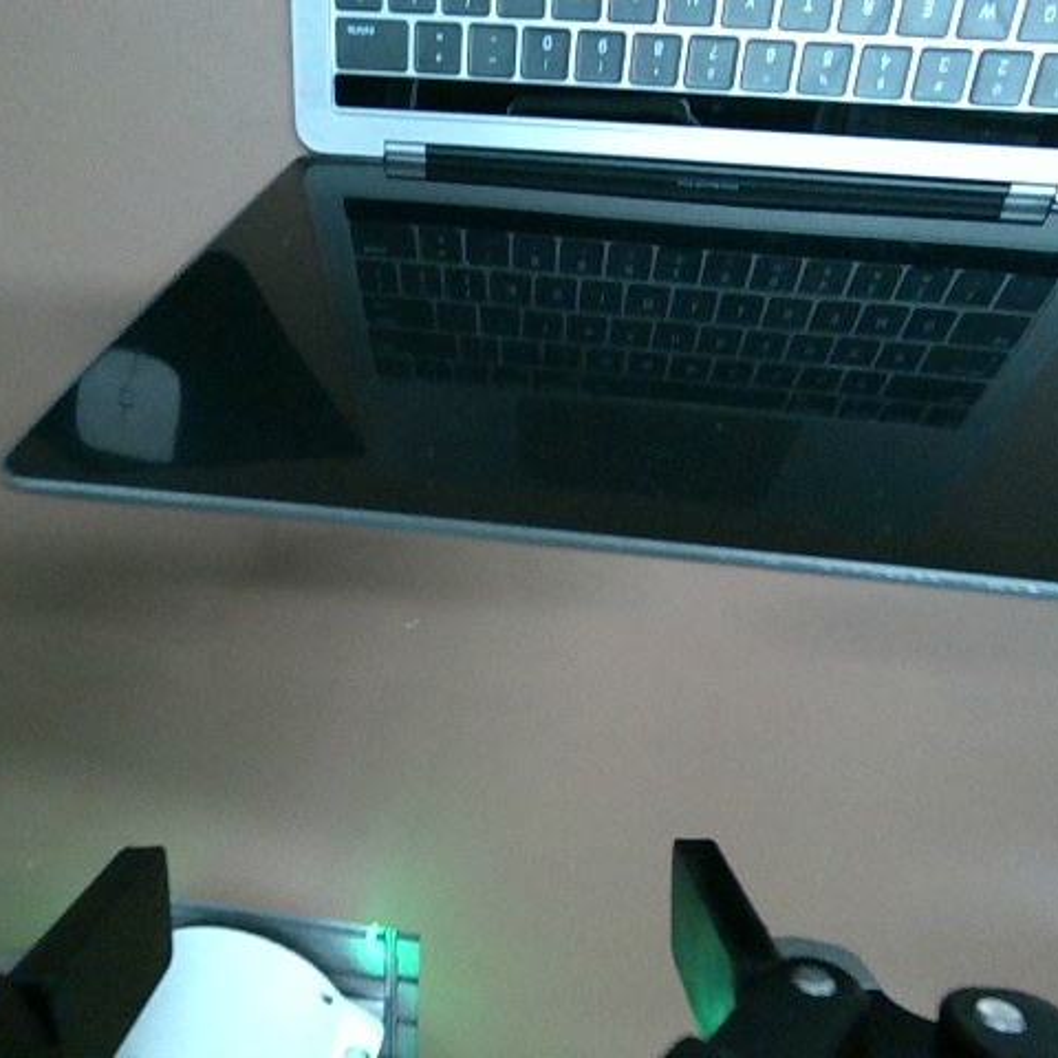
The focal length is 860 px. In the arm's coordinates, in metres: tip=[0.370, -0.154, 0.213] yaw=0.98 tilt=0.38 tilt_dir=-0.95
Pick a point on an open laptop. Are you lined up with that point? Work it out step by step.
Open laptop: pixel (649, 333)
Where the gripper would land: (525, 462)
Gap right in the picture ≈ 0.042 m
Gap up in the picture ≈ 0.079 m
Picture right, in the arm's axes = (cos(yaw), sin(yaw)) = (cos(0.98), sin(0.98)) = (0.557, 0.830)
Picture up, in the arm's axes = (-sin(yaw), cos(yaw)) = (-0.830, 0.557)
Move = gap right × picture right + gap up × picture up = 0.042 × (0.557, 0.830) + 0.079 × (-0.830, 0.557) = (-0.042, 0.079) m
New position = tip + move = (0.370, -0.154) + (-0.042, 0.079) = (0.328, -0.075) m
Length of the move = √((-0.042)² + 0.079²) = 0.089 m
Lined up (within 0.02 m)? 0.089 ≥ 0.02, so no
